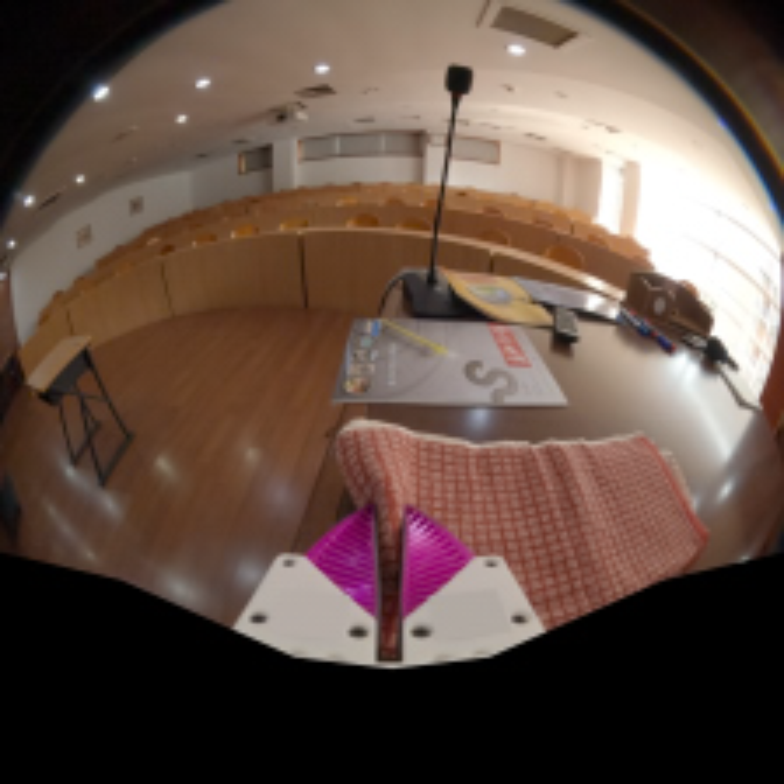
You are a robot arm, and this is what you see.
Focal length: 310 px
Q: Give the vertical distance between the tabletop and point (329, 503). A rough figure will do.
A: 0 millimetres
